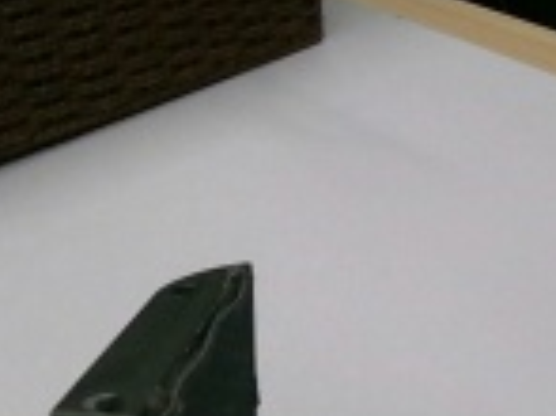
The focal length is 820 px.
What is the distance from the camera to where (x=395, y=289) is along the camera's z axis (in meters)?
0.34

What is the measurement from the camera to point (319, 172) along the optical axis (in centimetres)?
42.6

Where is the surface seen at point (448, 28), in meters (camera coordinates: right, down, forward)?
(0.129, -0.135, 0.616)

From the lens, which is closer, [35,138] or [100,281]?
[100,281]

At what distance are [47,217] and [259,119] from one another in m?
0.13

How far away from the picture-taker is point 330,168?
0.43m

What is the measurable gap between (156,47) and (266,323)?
218mm

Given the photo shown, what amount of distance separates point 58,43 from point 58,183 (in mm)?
75

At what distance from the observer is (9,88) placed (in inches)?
17.84

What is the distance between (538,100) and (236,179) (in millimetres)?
179

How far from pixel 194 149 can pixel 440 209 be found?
147 millimetres

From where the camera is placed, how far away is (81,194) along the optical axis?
43.5cm

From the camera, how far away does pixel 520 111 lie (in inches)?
17.82

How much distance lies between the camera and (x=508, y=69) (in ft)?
1.64

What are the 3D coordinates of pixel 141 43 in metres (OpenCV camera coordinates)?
(-0.074, -0.092, 0.487)

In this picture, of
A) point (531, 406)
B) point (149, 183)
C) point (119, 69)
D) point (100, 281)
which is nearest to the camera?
point (531, 406)

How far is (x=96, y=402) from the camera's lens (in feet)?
0.24

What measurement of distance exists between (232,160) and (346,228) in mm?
92

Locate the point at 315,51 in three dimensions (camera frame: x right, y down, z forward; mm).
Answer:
(27, -103, 552)

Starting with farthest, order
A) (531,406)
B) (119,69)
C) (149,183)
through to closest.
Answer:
(119,69)
(149,183)
(531,406)

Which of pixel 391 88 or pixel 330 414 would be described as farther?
pixel 391 88

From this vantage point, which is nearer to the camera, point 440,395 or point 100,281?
point 440,395

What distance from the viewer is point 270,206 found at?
0.41 metres
